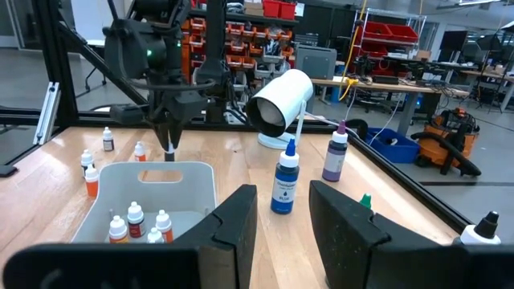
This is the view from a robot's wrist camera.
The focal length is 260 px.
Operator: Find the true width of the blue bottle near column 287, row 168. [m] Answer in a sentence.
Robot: The blue bottle near column 287, row 168 is roughly 0.031 m across.
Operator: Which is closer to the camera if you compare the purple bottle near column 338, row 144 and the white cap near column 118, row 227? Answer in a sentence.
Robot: In this photo, of the purple bottle near column 338, row 144 and the white cap near column 118, row 227, the one closer to the camera is the white cap.
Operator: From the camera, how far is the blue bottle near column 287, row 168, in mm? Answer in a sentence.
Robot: The distance between the lens and the blue bottle near column 287, row 168 is 357 mm.
